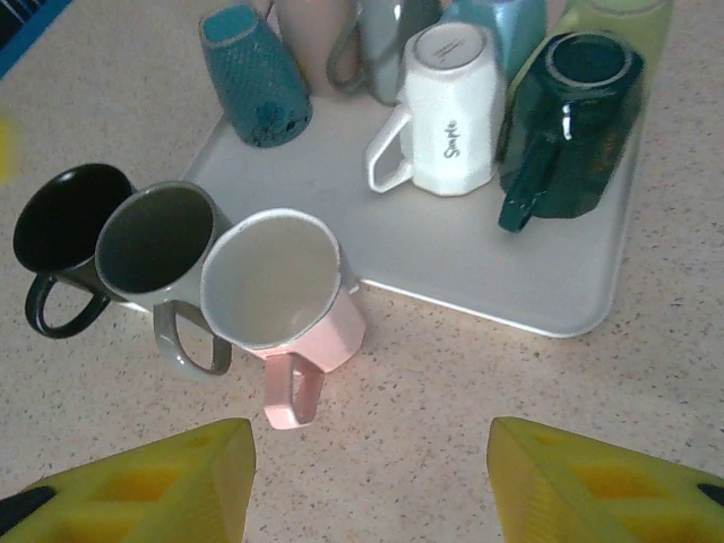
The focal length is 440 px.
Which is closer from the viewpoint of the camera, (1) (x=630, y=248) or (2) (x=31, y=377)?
(1) (x=630, y=248)

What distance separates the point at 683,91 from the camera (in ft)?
1.224

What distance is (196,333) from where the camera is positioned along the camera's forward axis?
35.9cm

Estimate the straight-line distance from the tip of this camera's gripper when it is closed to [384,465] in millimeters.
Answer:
221

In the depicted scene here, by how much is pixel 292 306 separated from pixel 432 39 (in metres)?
0.203

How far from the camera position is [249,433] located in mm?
90

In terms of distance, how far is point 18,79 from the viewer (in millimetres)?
562

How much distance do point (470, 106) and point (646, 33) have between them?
125 millimetres

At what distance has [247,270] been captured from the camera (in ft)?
0.895

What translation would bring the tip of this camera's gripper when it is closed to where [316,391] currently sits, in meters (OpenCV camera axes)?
(-0.031, 0.038, 0.184)

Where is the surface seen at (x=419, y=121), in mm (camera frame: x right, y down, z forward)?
(39, -108, 309)

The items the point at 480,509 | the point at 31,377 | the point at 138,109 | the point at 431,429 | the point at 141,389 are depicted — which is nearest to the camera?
the point at 480,509

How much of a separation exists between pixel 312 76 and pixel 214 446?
1.352 feet

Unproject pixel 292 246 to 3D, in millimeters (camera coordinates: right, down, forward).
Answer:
(-44, -18, 273)

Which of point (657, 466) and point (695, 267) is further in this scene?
point (695, 267)

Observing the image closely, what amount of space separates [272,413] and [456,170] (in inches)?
8.82

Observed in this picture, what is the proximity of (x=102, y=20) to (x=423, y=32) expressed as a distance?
20.28 inches

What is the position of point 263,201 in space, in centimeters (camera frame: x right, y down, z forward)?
(-9.1, -6.7, 40.2)

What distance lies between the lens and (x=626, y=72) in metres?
0.250

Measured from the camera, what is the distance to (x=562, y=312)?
0.311 meters

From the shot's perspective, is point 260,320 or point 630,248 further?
point 630,248

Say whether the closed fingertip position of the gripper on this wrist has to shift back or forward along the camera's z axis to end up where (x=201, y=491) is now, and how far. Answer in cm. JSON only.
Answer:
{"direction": "back", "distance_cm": 2.7}

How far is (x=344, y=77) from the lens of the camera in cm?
41.5

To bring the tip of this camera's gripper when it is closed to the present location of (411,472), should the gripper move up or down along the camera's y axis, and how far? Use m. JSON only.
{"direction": "down", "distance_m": 0.094}

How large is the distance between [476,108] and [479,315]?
5.58 inches

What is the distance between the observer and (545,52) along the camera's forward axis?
26.9 centimetres

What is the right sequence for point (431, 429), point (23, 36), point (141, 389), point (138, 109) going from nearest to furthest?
point (431, 429) → point (141, 389) → point (138, 109) → point (23, 36)
